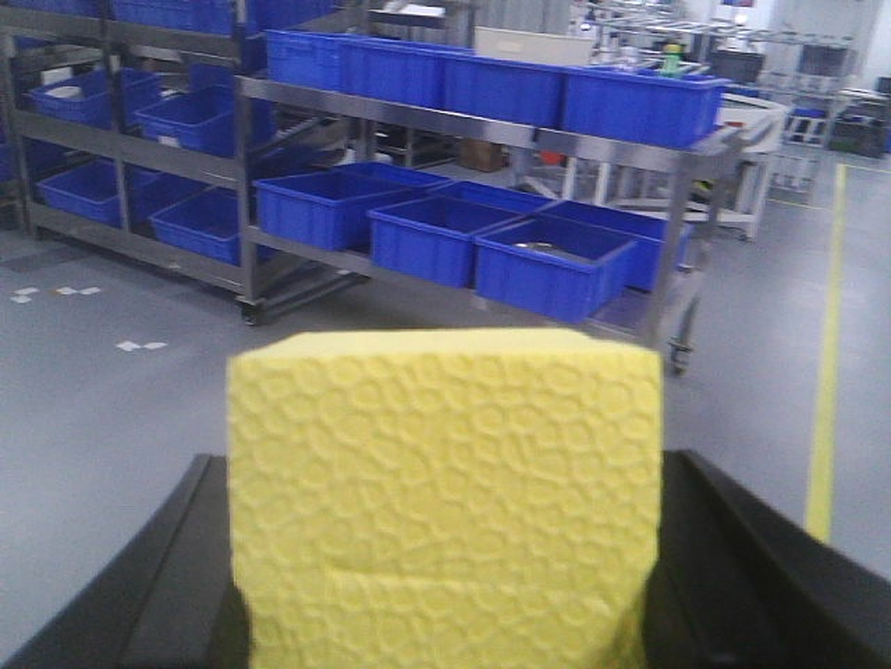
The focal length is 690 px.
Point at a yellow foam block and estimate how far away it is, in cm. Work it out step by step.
Location: (446, 404)
Opposite edges: (229, 498), (660, 498)
Apparent size = 660 - 229 = 431 px
Real size ~ 5.3 cm
Distance = focal length * real size / apparent size = 690 * 5.3 / 431 = 8.5 cm
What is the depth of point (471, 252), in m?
2.021
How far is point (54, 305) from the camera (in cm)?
259.5
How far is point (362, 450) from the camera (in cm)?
8.2
